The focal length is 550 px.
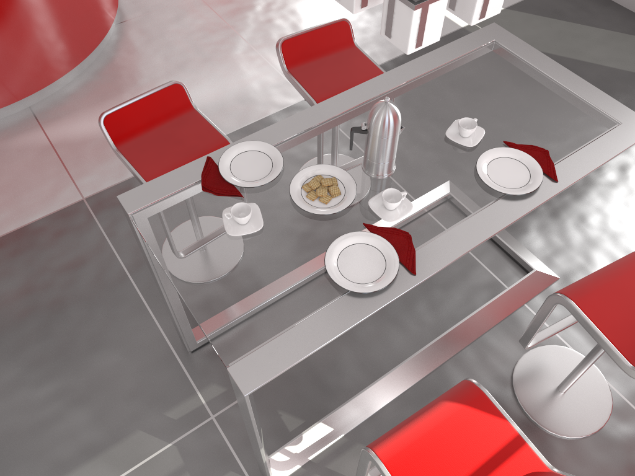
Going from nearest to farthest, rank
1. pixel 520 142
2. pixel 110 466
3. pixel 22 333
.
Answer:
pixel 520 142 < pixel 110 466 < pixel 22 333

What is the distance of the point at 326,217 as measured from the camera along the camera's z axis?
5.58 feet

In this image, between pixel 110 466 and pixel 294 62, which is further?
pixel 294 62

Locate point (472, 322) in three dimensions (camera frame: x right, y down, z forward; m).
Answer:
(0.72, 0.39, 2.56)

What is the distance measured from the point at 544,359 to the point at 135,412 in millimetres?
1817

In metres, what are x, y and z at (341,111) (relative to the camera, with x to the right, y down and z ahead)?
(0.09, -0.46, 1.99)

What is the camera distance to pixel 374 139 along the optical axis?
5.50 ft

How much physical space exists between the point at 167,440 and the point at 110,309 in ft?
2.37

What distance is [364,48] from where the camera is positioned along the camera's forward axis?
390cm

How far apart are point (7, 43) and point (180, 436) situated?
2453 millimetres

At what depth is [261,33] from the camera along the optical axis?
4009 millimetres

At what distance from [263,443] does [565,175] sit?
1.36 meters

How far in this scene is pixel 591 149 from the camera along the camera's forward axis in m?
1.88

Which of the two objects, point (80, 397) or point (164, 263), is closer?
point (164, 263)

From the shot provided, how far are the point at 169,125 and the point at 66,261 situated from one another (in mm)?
1008

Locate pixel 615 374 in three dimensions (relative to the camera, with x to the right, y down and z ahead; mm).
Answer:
(1326, 609, 2448)

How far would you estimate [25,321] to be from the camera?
2.60 metres

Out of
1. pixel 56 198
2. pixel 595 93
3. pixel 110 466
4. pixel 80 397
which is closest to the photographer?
pixel 595 93

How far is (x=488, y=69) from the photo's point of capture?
2.14 meters

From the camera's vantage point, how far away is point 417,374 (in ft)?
7.96

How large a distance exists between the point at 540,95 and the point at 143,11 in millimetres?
3253

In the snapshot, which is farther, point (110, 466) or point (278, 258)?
point (110, 466)

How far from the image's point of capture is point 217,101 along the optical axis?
3.55 meters
